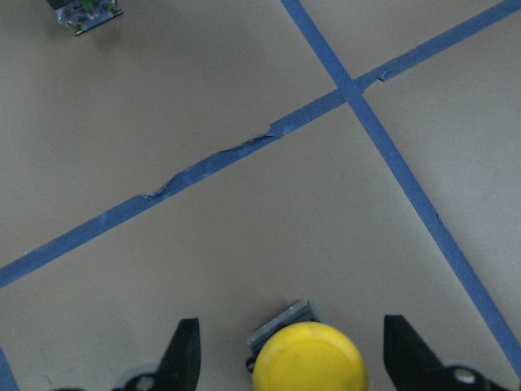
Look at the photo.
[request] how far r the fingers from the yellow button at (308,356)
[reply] Right now, the yellow button at (308,356) is 0.029 m from the gripper tips.
